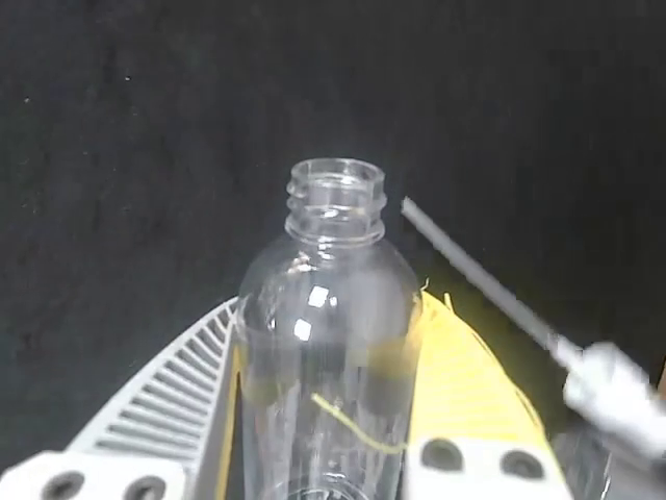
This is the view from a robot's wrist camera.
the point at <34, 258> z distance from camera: 20 cm
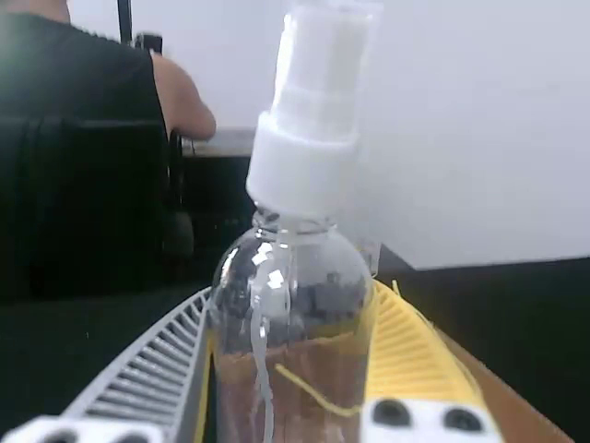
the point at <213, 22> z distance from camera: 190 cm
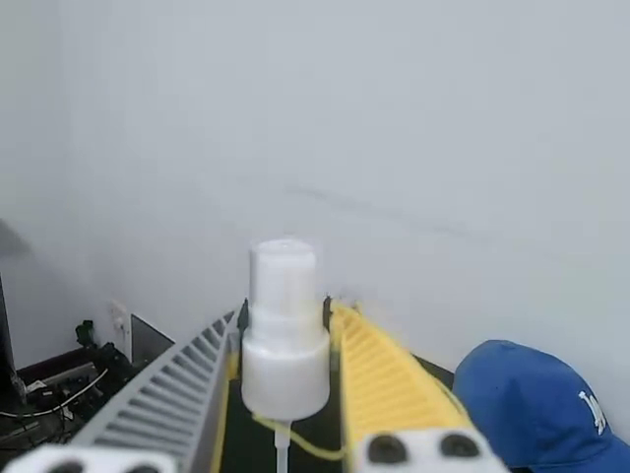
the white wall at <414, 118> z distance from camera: 77 cm
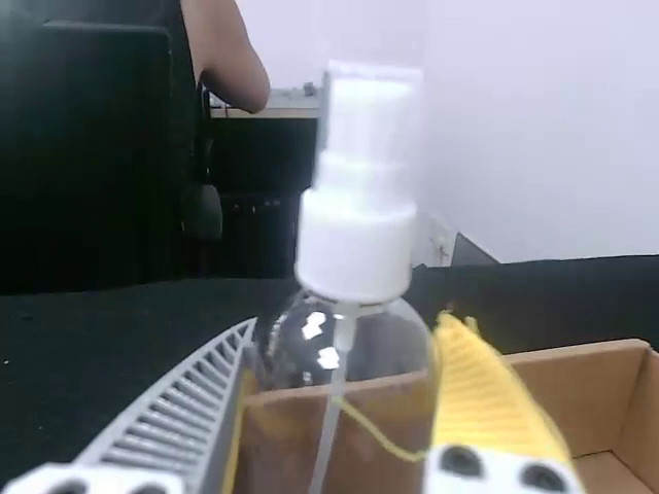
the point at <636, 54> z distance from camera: 81 cm
